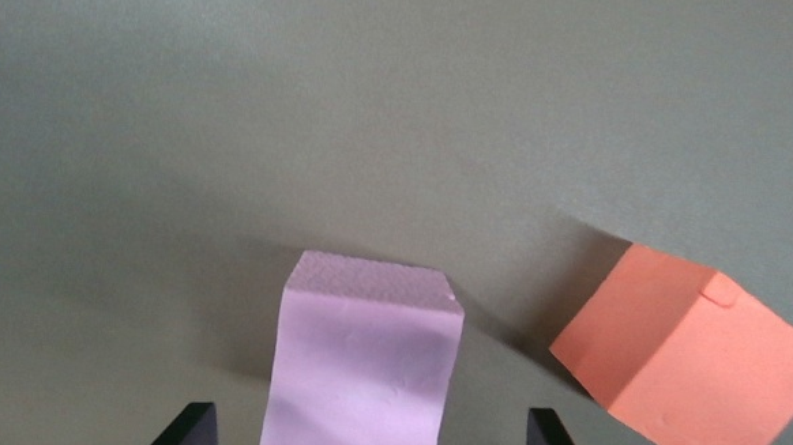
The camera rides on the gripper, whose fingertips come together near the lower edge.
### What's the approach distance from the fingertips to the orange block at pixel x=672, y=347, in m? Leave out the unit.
0.017

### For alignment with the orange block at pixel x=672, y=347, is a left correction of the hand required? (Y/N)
N

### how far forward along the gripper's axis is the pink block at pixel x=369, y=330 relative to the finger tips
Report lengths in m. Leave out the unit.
0.010

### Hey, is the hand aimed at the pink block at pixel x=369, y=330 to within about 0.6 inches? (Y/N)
N

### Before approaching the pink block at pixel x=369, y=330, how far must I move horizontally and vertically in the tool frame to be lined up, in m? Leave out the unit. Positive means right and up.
[-0.001, 0.030]

